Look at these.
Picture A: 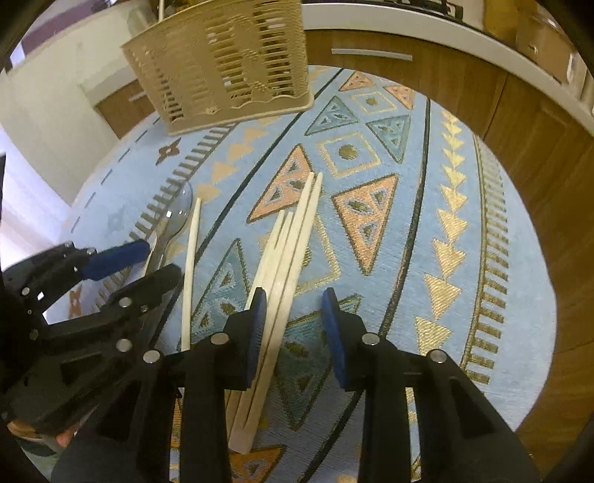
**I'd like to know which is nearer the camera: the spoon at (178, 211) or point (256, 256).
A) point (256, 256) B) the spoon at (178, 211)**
A

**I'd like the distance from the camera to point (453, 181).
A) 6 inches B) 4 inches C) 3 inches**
A

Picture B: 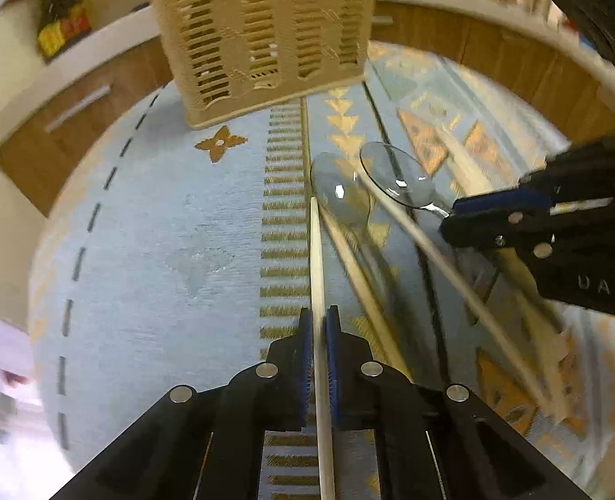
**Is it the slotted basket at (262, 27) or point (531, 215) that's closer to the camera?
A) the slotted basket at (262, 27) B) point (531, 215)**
B

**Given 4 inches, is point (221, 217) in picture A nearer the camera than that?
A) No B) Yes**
A

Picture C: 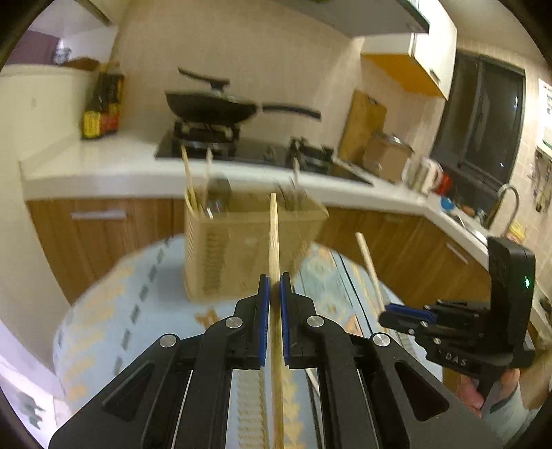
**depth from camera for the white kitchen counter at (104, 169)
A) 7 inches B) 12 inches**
B

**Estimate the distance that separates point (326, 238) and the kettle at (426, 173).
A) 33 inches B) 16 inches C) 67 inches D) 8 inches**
A

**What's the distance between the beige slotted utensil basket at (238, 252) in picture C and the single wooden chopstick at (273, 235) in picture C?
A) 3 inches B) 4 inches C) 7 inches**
B

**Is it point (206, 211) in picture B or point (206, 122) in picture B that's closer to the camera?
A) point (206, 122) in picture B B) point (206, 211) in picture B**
B

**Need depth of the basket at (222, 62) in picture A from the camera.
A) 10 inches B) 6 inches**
B

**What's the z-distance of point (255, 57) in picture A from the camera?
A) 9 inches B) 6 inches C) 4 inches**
B

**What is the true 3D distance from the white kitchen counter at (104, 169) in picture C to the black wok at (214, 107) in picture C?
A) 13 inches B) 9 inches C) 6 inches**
A

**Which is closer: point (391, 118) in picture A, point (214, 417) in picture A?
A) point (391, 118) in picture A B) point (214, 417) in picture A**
B

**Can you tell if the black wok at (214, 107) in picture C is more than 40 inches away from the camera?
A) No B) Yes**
A

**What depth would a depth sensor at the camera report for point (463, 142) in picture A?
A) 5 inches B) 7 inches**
B

